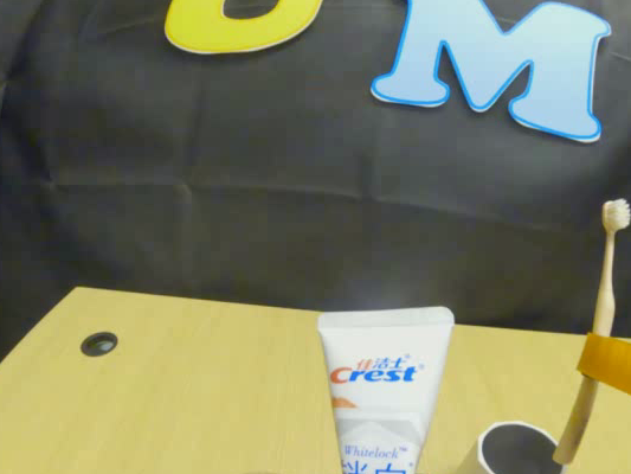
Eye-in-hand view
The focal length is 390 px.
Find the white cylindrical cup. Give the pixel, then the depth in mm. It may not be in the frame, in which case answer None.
509,465, 233 millimeters

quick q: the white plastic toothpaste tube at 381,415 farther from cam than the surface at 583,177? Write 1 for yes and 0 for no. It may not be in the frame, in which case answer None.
0

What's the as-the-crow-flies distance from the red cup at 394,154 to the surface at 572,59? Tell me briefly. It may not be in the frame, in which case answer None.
None

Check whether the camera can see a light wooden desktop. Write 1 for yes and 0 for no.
1

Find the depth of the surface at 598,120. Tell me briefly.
555 millimeters, roughly.

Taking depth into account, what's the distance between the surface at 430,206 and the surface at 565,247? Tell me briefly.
Looks like 304 millimeters.

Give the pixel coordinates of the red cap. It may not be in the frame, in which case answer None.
None

